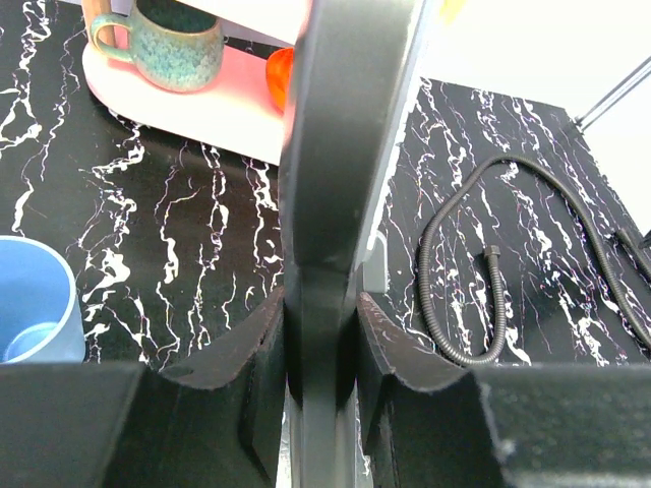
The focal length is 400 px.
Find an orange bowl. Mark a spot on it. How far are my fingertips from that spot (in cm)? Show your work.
Where the fingertips would meet: at (321, 299), depth ~ 14.9 cm
Orange bowl: at (281, 61), depth ~ 49.2 cm
Forward = object depth - fingertip depth = 49.2 - 14.9 = 34.3 cm
Right of the fingertips ~ -5.5 cm
Down from the fingertips ~ -25.2 cm
Straight-line distance = sqrt(forward**2 + right**2 + down**2) = sqrt(34.3**2 + (-5.5)**2 + (-25.2)**2) = 42.9 cm
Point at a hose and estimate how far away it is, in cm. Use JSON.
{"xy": [498, 345], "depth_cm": 49.1}
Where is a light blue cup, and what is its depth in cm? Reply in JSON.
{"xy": [57, 327], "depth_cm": 23.9}
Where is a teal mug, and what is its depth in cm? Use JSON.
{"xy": [175, 50], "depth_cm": 42.9}
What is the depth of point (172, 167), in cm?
47.0
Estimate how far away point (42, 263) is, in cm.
26.7
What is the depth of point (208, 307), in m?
0.40
